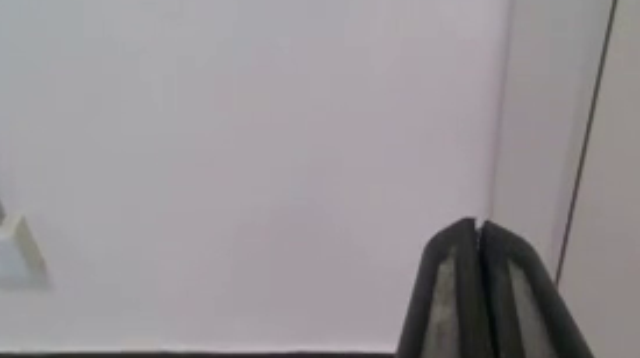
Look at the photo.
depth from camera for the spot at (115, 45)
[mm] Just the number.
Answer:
692
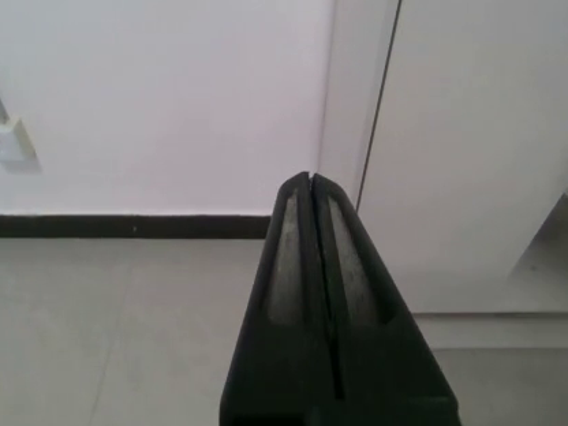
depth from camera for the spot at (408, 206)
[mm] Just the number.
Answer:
493
